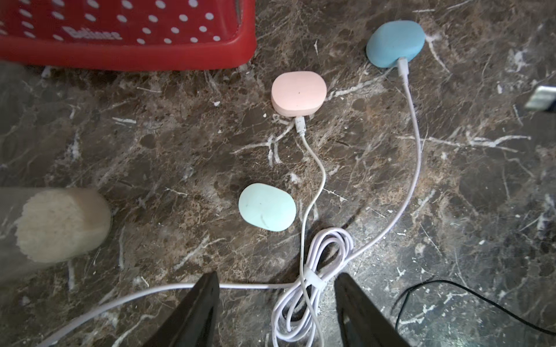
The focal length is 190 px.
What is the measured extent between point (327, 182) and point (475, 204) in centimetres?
18.2

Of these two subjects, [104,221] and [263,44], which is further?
[263,44]

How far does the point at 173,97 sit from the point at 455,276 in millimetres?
380

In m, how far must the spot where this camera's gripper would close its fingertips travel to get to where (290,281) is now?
0.137

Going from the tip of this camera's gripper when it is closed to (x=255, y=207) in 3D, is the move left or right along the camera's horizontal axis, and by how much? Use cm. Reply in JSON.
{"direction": "left", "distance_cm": 2.0}

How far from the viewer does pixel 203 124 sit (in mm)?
223

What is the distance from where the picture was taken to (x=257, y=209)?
19.4 cm

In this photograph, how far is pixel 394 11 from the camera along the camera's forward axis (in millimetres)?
246

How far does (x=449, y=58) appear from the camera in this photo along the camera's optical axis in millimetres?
245

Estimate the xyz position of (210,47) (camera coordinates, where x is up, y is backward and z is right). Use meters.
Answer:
(0.114, -0.189, -0.063)

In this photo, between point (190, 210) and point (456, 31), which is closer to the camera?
point (190, 210)

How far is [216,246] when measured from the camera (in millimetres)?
214

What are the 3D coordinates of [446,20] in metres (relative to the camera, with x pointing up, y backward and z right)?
(0.184, -0.249, 0.220)

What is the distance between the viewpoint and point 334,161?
0.228m

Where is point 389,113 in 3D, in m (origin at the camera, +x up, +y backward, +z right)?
(0.068, -0.236, 0.138)

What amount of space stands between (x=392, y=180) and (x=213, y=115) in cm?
22.2

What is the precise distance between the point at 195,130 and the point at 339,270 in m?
0.211

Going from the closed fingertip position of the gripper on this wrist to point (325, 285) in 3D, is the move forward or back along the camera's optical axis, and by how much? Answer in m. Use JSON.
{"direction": "forward", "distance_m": 0.104}

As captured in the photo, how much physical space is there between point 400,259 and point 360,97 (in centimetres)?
18.4

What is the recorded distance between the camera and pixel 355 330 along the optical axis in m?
0.074

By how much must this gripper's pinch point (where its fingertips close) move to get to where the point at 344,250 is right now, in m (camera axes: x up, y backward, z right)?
(-0.022, -0.099, 0.069)

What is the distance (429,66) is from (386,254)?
224 millimetres

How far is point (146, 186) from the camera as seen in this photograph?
21.4cm

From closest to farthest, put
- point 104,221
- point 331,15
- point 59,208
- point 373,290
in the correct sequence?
point 59,208
point 104,221
point 373,290
point 331,15

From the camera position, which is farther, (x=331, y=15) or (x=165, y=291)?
(x=331, y=15)

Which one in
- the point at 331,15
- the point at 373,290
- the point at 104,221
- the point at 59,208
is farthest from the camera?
the point at 331,15

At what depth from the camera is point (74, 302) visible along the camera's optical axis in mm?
202
